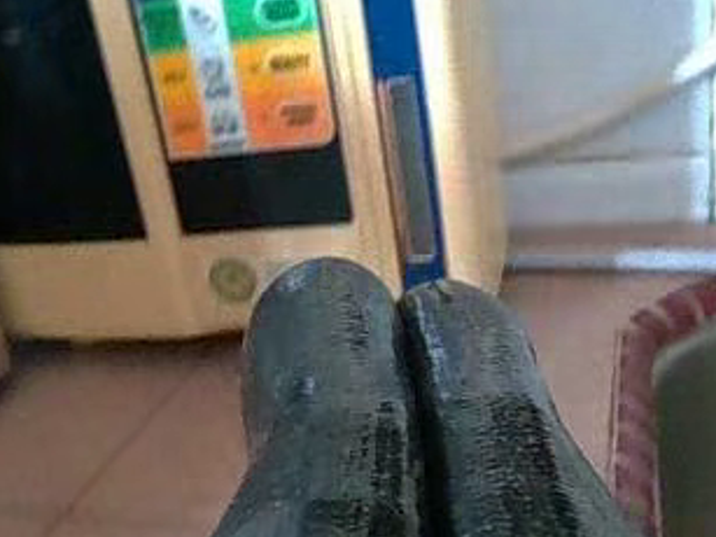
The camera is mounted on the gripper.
> Would you say the spot at (467, 323) or the spot at (537, 82) is farther from the camera?
The spot at (537, 82).
> What's the distance to the spot at (222, 241) from the camera position, in millimeters? No need to be exact.
377 millimetres.
> What's the camera depth reading for the spot at (698, 157), in millimeters? No need to be exact.
488 millimetres.
> Which of these two is further from the camera: the spot at (138, 514), the spot at (75, 384)?
The spot at (75, 384).
